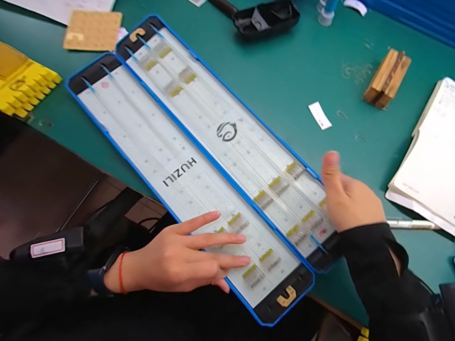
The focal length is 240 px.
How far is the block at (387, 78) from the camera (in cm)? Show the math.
Edge pixels: (403, 51), (373, 105)
Real size ~ 10.3 cm
Size in the image = sqrt((403 - 373)**2 + (105 - 51)**2) = 62 px
Depth = focal length * real size / size in the image = 240 * 10.3 / 62 = 39.9 cm
